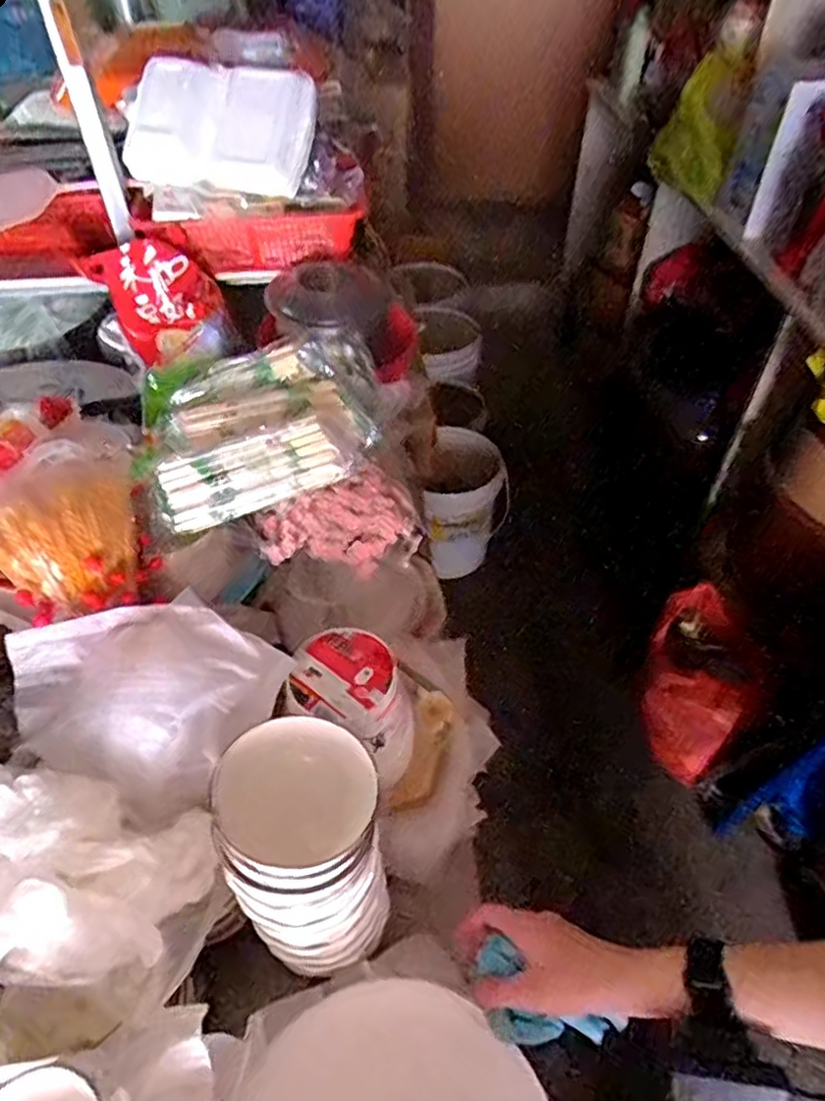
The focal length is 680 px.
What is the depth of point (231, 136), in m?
0.871
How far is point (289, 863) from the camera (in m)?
0.478
